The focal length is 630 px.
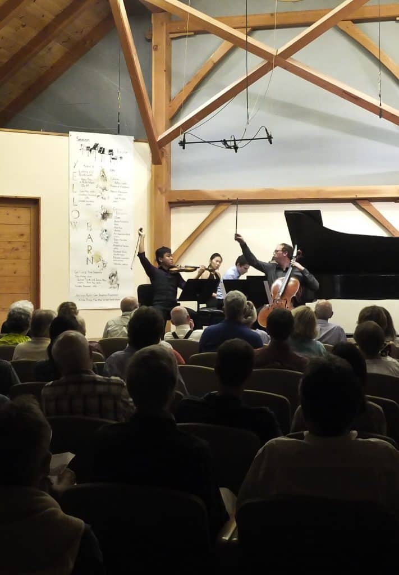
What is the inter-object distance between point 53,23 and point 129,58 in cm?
157

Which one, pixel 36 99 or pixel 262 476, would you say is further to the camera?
pixel 36 99

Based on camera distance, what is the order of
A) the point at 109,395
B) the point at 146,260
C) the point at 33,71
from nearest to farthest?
the point at 109,395
the point at 146,260
the point at 33,71

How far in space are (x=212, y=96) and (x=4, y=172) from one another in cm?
331

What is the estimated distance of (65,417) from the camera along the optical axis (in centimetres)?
232

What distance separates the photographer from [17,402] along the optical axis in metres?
1.42

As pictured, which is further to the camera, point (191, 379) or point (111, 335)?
point (111, 335)

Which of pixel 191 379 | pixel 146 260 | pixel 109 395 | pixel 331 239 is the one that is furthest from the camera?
pixel 146 260

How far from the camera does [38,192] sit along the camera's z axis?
8.76 metres

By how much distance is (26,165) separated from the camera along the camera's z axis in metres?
8.69

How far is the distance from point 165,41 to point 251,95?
4.99 feet

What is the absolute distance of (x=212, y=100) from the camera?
28.1 ft

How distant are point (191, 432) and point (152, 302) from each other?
5609 millimetres

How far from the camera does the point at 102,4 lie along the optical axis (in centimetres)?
912

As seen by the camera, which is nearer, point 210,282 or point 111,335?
point 111,335

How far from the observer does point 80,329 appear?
3820 mm

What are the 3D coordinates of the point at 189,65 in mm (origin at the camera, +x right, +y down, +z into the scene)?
(-146, -3389, 9633)

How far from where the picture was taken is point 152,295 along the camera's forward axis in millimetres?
7773

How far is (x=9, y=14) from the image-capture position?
7.57 meters

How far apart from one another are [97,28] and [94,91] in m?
0.93

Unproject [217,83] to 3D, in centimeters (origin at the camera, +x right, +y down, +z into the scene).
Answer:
(27, -312, 963)

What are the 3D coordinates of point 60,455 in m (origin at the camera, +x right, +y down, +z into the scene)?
(-0.52, 0.63, 2.38)

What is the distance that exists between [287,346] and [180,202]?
633 centimetres
